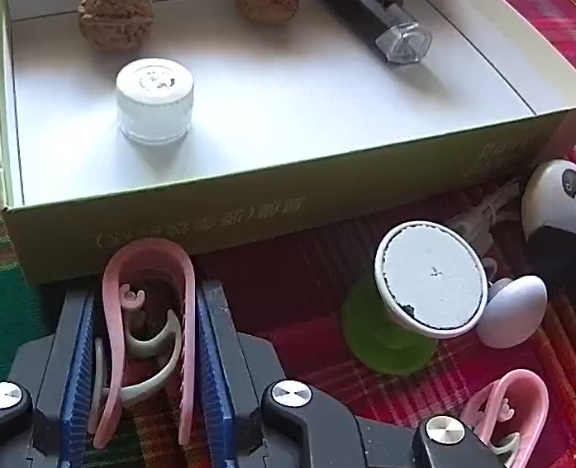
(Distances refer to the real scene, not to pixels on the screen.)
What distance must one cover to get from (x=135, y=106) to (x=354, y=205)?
0.253 feet

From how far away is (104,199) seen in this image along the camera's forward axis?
0.364 ft

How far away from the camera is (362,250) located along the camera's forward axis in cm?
16.8

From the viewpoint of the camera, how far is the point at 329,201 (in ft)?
0.50

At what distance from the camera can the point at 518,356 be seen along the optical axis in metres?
0.16

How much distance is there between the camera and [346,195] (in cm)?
15.4

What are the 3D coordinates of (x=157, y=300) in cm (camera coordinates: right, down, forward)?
(-3.1, 1.7, 12.2)

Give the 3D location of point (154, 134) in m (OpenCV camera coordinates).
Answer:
(-0.044, -0.034, 0.165)

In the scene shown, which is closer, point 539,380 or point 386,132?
point 539,380

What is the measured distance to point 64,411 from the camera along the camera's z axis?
7.4 centimetres

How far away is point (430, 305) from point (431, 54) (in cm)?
16.5

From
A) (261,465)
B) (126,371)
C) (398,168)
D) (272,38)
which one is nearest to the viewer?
(261,465)

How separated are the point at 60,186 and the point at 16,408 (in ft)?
0.32

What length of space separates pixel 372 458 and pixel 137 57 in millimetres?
178

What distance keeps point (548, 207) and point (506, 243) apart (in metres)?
0.03

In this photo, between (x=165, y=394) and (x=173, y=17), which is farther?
(x=173, y=17)

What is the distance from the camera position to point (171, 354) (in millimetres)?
114

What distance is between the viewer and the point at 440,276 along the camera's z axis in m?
0.13

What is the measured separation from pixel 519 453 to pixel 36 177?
17.1 cm

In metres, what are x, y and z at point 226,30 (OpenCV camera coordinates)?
(-0.025, -0.092, 0.218)

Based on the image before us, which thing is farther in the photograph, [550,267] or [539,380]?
[550,267]

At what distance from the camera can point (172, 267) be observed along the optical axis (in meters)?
0.12

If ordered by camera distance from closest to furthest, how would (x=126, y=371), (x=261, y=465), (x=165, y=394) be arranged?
(x=261, y=465) < (x=126, y=371) < (x=165, y=394)
